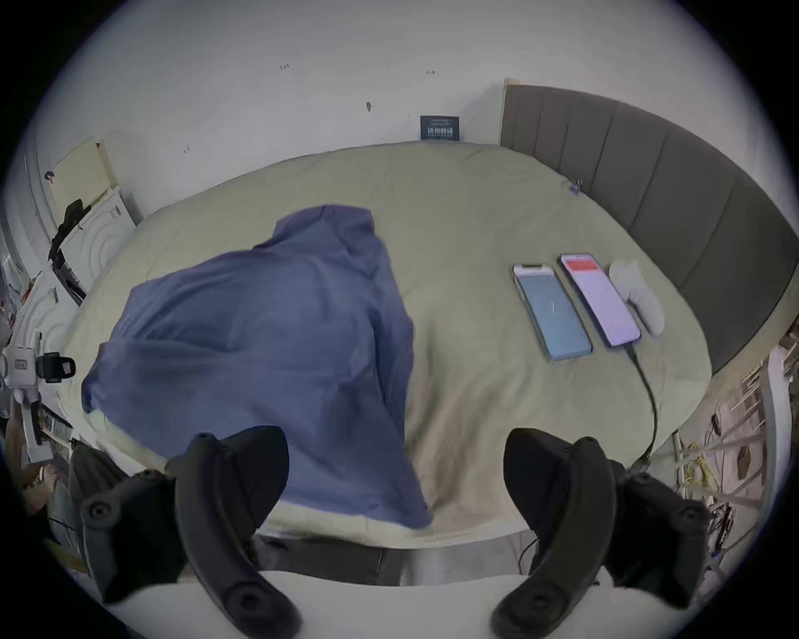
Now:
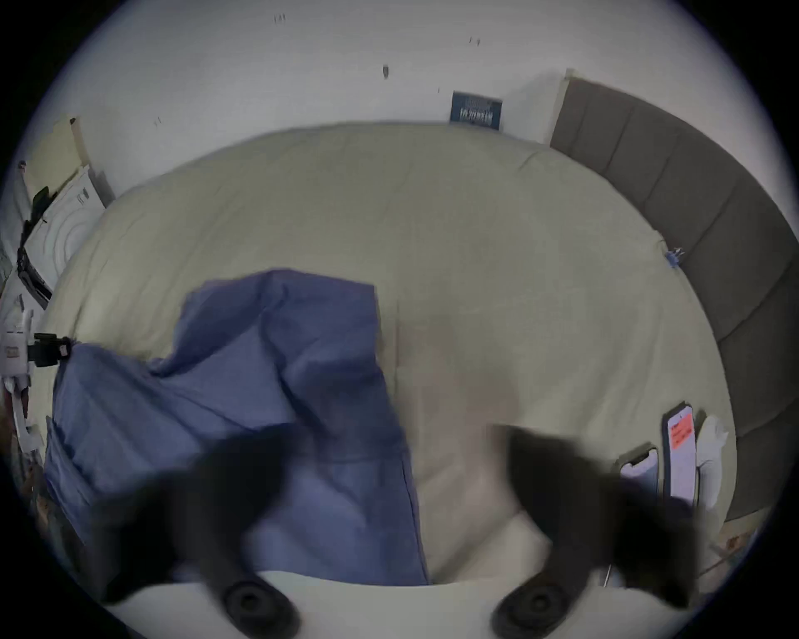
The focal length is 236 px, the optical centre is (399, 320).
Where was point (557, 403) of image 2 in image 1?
[450, 238]
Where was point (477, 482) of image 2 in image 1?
[414, 257]
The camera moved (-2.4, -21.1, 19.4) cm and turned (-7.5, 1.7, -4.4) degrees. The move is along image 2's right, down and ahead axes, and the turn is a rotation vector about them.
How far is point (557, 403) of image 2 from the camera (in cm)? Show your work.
In image 1: (450, 238)
Lens distortion: too large to triangulate
Depth ≈ 12.3 cm
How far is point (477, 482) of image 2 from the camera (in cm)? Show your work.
In image 1: (414, 257)
Lens distortion: too large to triangulate
Depth ≈ 10.4 cm
